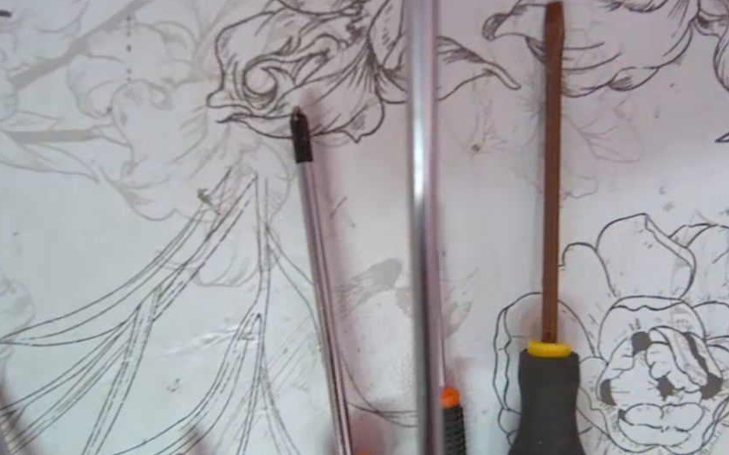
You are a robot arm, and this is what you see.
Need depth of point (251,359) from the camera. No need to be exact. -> Roughly 19 cm.
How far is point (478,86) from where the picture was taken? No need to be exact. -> Roughly 18 cm.
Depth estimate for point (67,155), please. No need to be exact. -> Roughly 19 cm.
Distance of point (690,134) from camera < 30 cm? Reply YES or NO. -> YES.
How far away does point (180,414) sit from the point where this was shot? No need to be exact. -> Roughly 19 cm.
